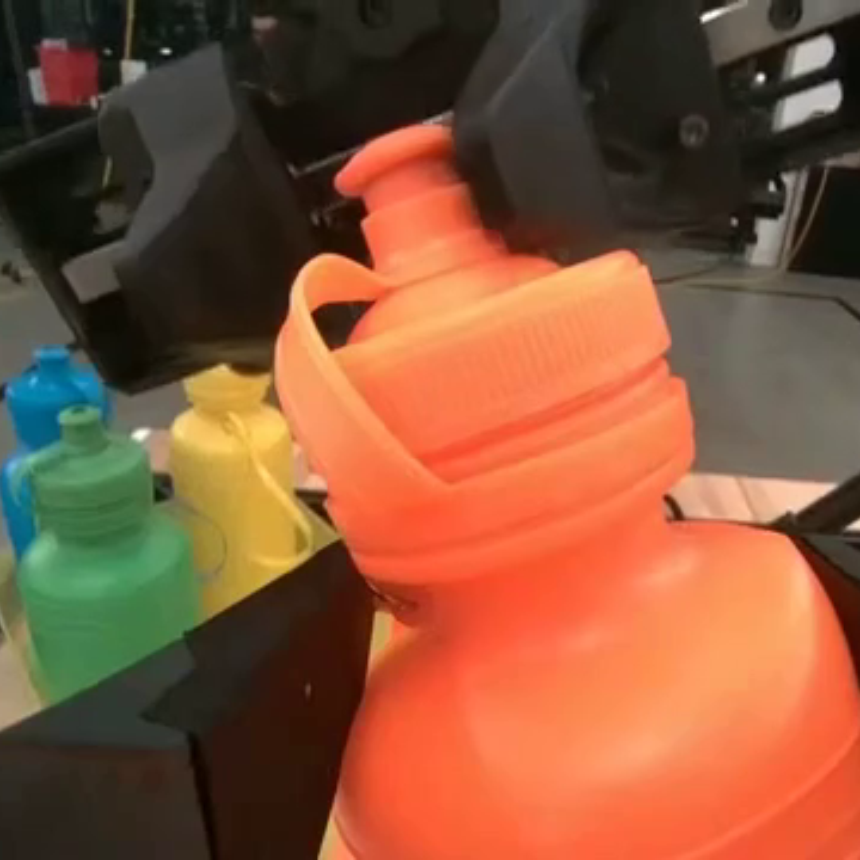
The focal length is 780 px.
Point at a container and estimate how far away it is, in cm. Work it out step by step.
Position in the image: (228, 443)
Edges: (179, 500), (293, 473)
Apparent size = √((293 − 179)² + (500 − 473)²) = 117 px
True size ≈ 6.7 cm
Distance from the camera = focal length × true size / apparent size = 780 × 6.7 / 117 = 44.7 cm
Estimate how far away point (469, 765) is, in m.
0.08
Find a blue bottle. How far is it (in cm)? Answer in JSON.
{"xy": [58, 383], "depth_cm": 39.0}
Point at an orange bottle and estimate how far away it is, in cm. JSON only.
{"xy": [610, 713], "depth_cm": 7.8}
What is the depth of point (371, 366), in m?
0.08
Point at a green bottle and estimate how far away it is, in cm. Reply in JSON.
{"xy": [106, 569], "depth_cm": 33.1}
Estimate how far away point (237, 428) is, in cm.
43.2
